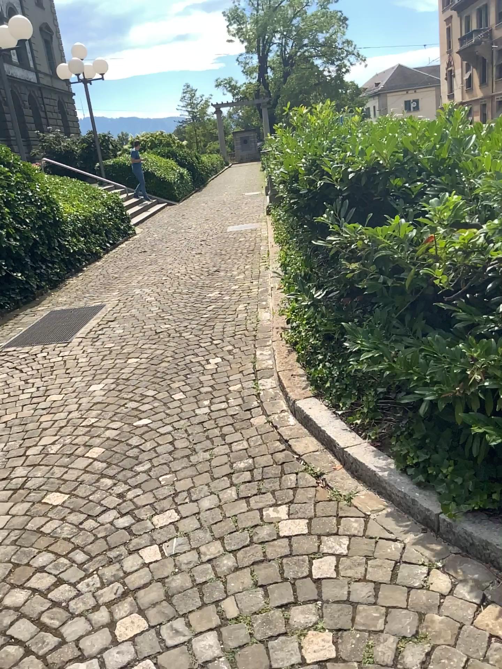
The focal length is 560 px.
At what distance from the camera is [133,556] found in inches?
83.9

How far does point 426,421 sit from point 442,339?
37cm

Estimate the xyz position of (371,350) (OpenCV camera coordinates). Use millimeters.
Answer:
(515, 98, 2359)

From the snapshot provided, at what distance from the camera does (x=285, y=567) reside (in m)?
1.95

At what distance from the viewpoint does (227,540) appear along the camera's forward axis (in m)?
2.15

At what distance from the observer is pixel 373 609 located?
1.72 meters

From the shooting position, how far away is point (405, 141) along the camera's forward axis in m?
2.54

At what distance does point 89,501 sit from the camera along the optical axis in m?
2.51

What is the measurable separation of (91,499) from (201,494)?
51 cm

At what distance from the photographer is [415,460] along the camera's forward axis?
7.36 feet

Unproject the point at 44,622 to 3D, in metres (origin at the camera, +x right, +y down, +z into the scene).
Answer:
(-0.69, 0.99, 1.87)

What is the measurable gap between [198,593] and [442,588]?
0.80 meters

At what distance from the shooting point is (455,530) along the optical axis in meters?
1.98

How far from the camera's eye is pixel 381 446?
8.12 feet

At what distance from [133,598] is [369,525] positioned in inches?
34.9

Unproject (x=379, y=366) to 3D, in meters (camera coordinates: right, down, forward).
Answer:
(0.55, 0.16, 2.36)

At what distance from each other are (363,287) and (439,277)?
57 cm
